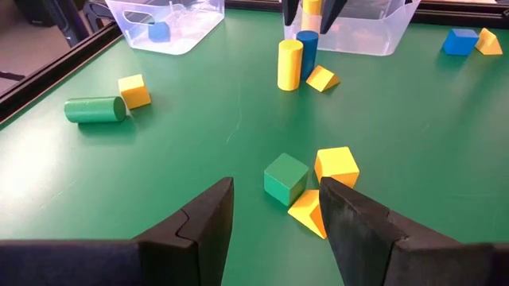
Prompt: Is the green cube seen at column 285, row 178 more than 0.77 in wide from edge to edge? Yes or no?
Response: yes

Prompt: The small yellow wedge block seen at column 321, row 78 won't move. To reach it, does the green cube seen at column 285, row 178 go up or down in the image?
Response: up

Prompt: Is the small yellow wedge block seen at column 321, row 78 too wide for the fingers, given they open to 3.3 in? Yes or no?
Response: no

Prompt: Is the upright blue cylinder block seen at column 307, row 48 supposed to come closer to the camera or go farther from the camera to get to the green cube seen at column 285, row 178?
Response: closer

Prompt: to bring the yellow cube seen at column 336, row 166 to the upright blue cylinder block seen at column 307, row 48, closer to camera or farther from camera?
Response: farther

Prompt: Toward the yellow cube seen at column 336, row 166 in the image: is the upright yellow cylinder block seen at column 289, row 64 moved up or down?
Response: down

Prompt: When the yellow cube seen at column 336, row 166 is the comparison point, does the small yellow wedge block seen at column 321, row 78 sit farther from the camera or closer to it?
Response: farther

